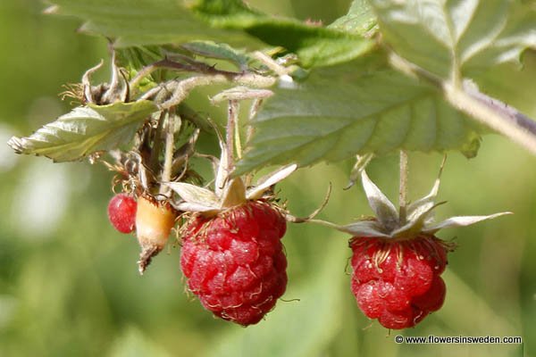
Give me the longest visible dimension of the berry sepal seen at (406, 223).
30 millimetres
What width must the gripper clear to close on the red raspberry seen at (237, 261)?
15 millimetres
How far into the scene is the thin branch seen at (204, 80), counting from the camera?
190 millimetres
